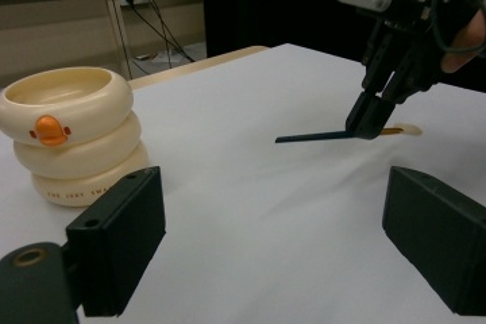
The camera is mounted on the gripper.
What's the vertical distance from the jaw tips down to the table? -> roughly 115mm
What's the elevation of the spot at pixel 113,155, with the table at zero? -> roughly 46mm
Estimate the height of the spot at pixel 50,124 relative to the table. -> roughly 86mm
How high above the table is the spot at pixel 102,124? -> roughly 76mm
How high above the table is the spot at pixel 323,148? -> roughly 0mm
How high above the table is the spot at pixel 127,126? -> roughly 61mm
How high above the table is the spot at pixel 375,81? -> roughly 90mm
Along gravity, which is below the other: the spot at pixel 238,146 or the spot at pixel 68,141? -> the spot at pixel 238,146
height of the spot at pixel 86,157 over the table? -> roughly 54mm
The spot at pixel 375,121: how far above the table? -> roughly 64mm
